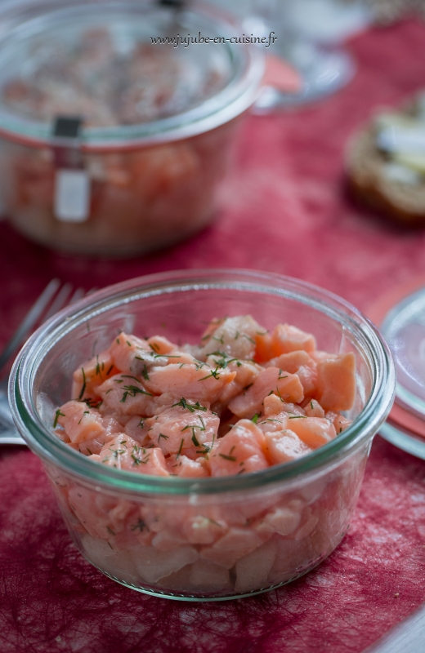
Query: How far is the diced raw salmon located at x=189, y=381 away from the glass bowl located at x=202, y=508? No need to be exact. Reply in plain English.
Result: The distance of the diced raw salmon located at x=189, y=381 from the glass bowl located at x=202, y=508 is about 5 cm.
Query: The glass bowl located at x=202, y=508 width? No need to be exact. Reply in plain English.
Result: Width-wise, the glass bowl located at x=202, y=508 comes in at 10 cm.
